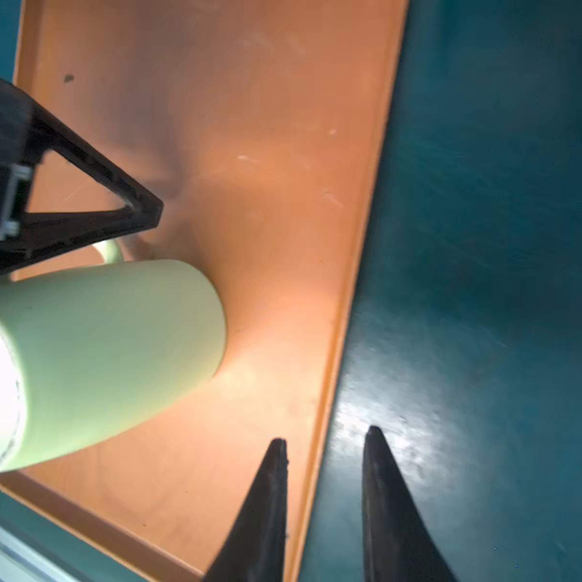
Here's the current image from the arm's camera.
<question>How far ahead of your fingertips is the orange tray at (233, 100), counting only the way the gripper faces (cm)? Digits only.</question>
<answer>15.8</answer>
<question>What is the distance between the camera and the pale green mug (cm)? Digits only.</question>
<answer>12.2</answer>
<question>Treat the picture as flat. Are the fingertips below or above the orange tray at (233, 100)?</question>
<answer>below</answer>
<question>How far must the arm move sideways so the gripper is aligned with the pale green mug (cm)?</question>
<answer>left by 9.4</answer>
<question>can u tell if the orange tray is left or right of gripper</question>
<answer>left</answer>
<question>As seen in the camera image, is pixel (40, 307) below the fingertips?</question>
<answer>no</answer>
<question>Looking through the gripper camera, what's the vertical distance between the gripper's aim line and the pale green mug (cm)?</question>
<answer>up by 0.6</answer>
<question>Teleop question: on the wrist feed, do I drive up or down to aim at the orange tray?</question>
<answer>up</answer>
